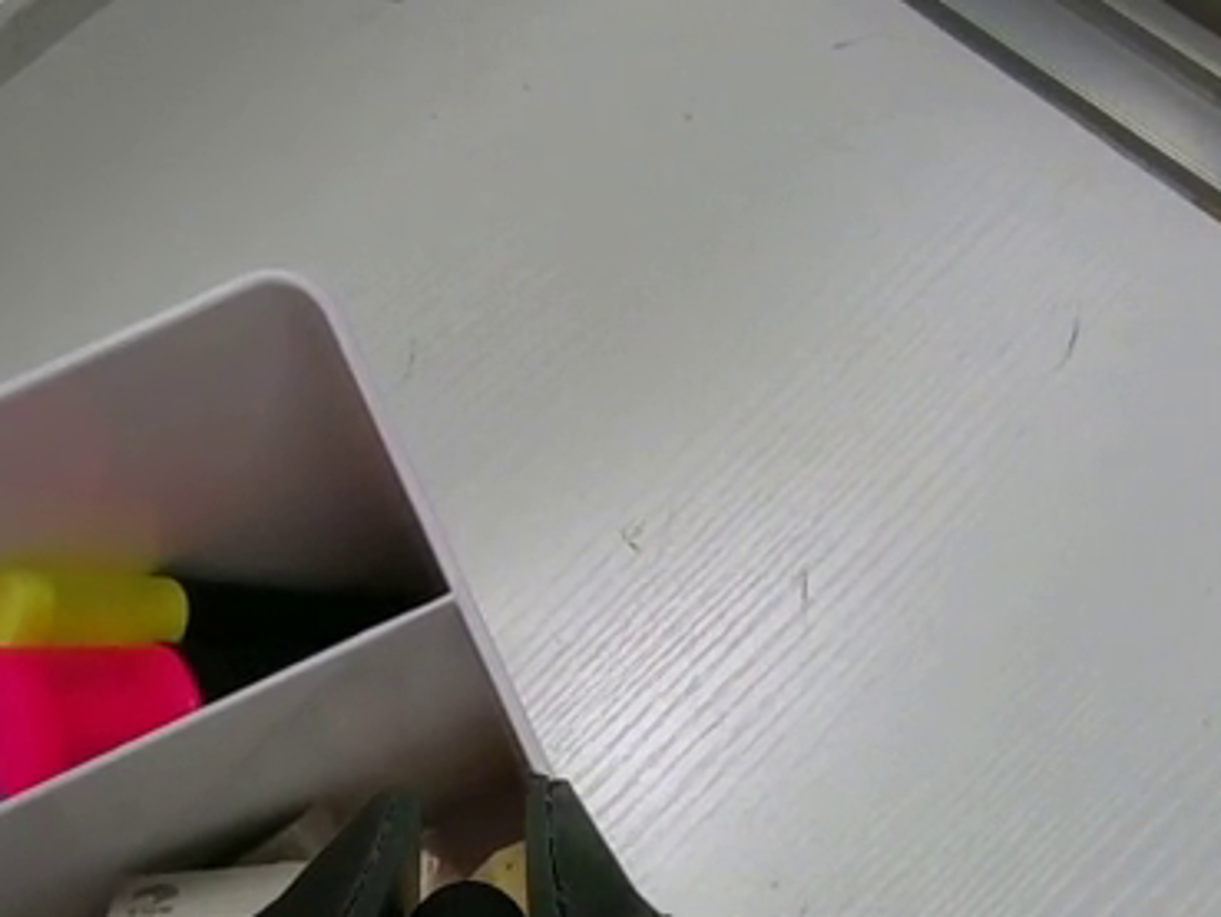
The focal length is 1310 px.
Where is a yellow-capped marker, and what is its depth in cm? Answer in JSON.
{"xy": [28, 604], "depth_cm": 21.1}
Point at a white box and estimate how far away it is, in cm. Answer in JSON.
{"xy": [210, 445], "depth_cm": 20.8}
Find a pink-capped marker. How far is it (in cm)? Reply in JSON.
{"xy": [47, 710], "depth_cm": 20.6}
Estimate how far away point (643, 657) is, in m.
0.301
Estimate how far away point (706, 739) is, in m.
0.293
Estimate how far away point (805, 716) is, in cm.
29.3
